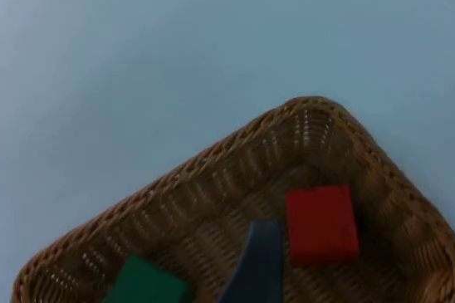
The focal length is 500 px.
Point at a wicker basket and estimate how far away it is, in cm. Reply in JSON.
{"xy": [187, 222], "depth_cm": 43.0}
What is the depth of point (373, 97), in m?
0.498
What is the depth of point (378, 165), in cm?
39.6
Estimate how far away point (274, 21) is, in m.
0.552
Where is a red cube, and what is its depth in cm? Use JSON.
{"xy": [321, 223], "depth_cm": 37.8}
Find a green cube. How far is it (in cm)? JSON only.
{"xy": [140, 282], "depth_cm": 36.4}
